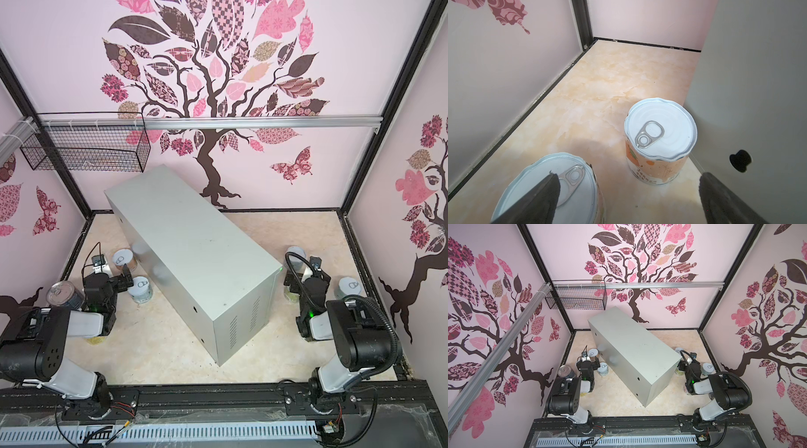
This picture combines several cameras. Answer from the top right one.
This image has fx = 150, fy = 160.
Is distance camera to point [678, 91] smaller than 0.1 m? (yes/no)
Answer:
No
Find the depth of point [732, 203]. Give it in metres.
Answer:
I'd estimate 0.073 m.
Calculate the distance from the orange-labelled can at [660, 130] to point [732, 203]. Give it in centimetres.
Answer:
Approximately 8.9 cm.
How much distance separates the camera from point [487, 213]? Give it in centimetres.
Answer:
Looks like 16.7 cm.
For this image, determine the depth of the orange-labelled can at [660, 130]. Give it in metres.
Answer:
Roughly 0.157 m.
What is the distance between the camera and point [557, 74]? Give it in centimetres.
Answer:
The camera is 38.9 cm from point [557, 74].
